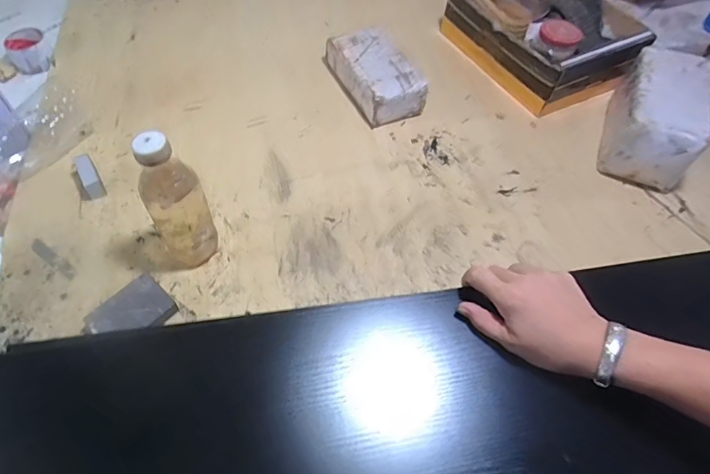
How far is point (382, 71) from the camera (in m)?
0.792
